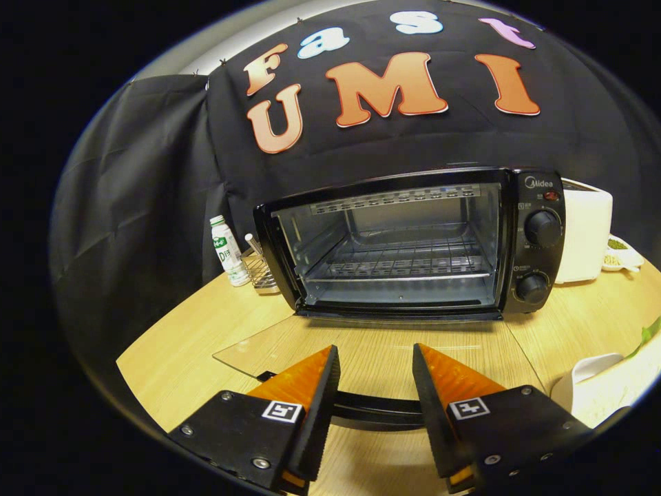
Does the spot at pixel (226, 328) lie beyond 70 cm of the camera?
no
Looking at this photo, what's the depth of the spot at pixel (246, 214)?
The spot at pixel (246, 214) sits about 91.4 cm away.
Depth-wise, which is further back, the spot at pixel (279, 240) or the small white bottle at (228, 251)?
the small white bottle at (228, 251)
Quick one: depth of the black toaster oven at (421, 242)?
Around 35.9 cm.
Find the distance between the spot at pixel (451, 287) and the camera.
23.3 cm or so.
